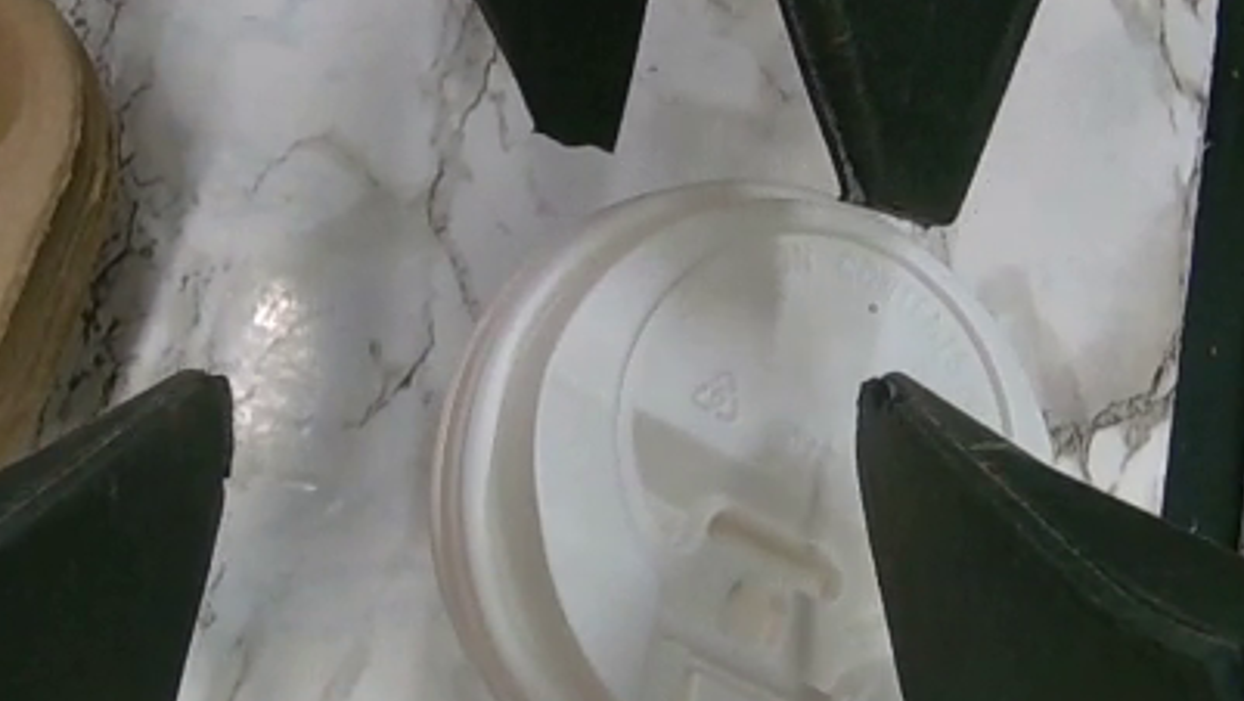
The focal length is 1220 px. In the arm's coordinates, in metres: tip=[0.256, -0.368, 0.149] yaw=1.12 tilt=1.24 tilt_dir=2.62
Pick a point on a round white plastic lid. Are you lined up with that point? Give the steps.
Round white plastic lid: pixel (649, 531)
Where the gripper would land, going straight down: (533, 415)
Error right in the image ≈ 0.015 m
Error up in the image ≈ -0.014 m
Image right, in the arm's axes = (cos(yaw), sin(yaw)) = (cos(1.12), sin(1.12)) = (0.436, 0.900)
Image up, in the arm's axes = (-sin(yaw), cos(yaw)) = (-0.900, 0.436)
Move = error right * image right + error up * image up = 0.015 * (0.436, 0.900) + (-0.014) * (-0.900, 0.436) = (0.019, 0.007) m
New position = tip + move = (0.256, -0.368) + (0.019, 0.007) = (0.275, -0.361) m
Length of the move = sqrt(0.019^2 + 0.007^2) = 0.02025 m
Lined up (within 0.02 m)? 0.02025 >= 0.02, so no
